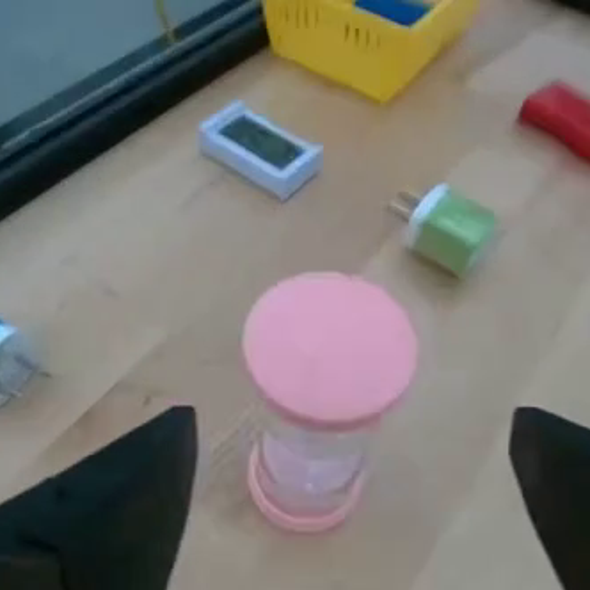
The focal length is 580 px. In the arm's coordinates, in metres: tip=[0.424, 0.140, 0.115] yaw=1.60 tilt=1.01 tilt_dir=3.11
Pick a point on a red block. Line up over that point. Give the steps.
Red block: at (562, 112)
Where the gripper would land: (300, 584)
Offset right in the image ≈ 0.156 m
Offset up in the image ≈ 0.262 m
Image right, in the arm's axes = (cos(yaw), sin(yaw)) = (cos(1.60), sin(1.60)) = (-0.029, 1.000)
Image up, in the arm's axes = (-sin(yaw), cos(yaw)) = (-1.000, -0.029)
Move = offset right × image right + offset up × image up = 0.156 × (-0.029, 1.000) + 0.262 × (-1.000, -0.029) = (-0.267, 0.148) m
Target = tip + move = (0.424, 0.140) + (-0.267, 0.148) = (0.157, 0.288) m
Length of the move = √((-0.267)² + 0.148²) = 0.305 m
Lined up already (within 0.02 m)? 0.305 ≥ 0.02, so no
